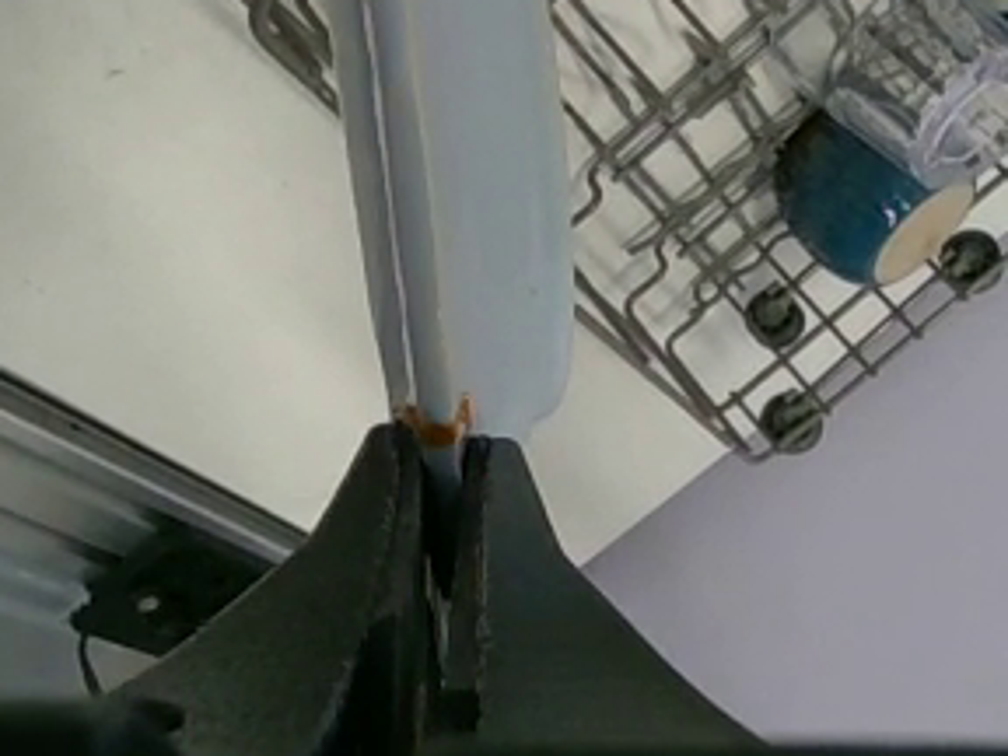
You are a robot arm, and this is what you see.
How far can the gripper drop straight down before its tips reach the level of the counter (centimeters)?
27.7 cm
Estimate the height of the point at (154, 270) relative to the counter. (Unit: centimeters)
0.0 cm
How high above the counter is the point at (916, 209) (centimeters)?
7.7 cm
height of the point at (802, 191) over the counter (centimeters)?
3.3 cm
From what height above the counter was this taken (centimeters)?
35.1 cm
